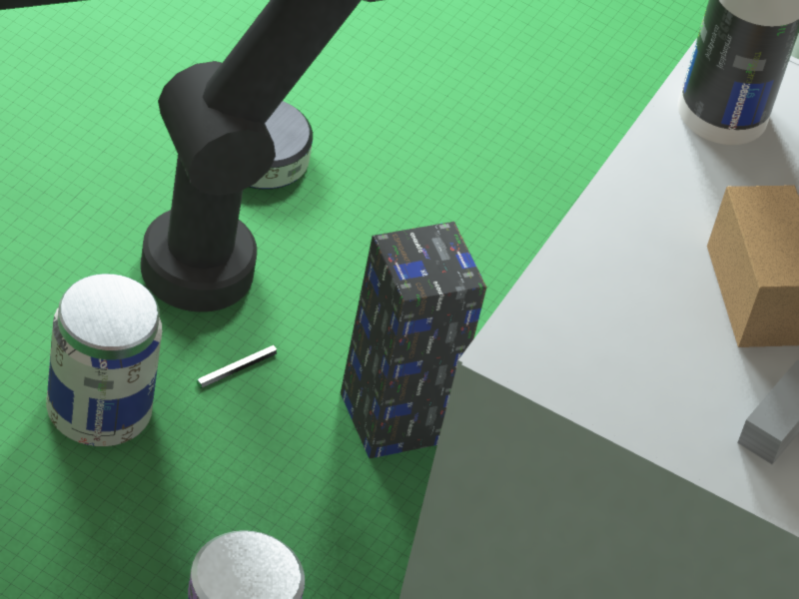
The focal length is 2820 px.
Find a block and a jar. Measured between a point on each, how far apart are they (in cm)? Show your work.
Block: pixel (774, 419), depth ≈ 180.2 cm
Jar: pixel (104, 360), depth ≈ 212.5 cm
Gap across the image ≈ 46.3 cm
Depth gap = 212.5 - 180.2 = 32.3 cm
Straight-line distance = √(gap across the image² + depth gap²) = √(46.3² + 32.3²) = 56.5 cm
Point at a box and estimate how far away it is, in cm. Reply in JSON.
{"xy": [409, 335], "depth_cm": 212.8}
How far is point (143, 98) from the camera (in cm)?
246.3
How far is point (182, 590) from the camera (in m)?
2.12
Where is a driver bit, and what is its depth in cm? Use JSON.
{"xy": [237, 366], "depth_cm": 226.7}
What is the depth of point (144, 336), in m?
2.13
